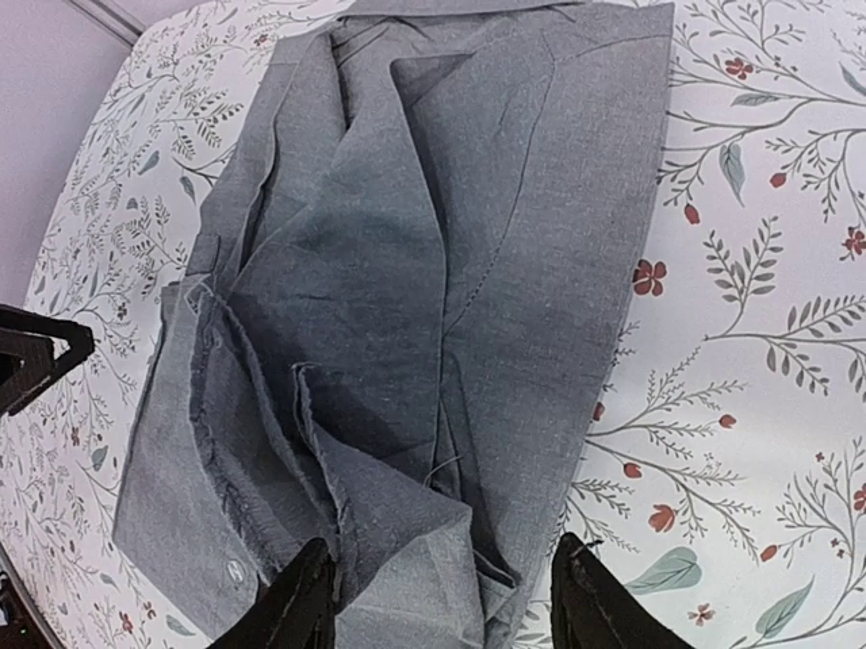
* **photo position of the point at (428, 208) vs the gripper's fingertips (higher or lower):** higher
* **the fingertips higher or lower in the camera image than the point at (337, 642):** higher
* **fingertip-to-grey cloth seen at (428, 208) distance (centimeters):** 14.4
